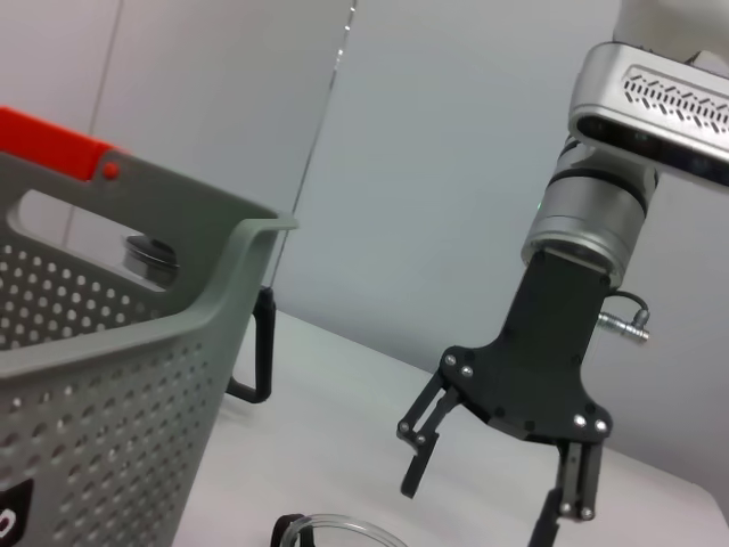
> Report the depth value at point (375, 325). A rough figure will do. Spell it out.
Ninety-two centimetres
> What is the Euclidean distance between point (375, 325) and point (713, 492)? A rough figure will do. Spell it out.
Forty-five centimetres
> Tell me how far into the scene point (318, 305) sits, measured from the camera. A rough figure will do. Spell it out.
Ninety-three centimetres
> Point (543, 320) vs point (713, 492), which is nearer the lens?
Point (543, 320)
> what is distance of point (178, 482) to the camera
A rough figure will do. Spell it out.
Thirty-one centimetres
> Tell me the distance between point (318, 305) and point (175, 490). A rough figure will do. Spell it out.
Sixty-three centimetres
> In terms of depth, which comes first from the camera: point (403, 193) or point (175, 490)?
Point (175, 490)
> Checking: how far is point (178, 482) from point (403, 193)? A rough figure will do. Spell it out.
Sixty-three centimetres
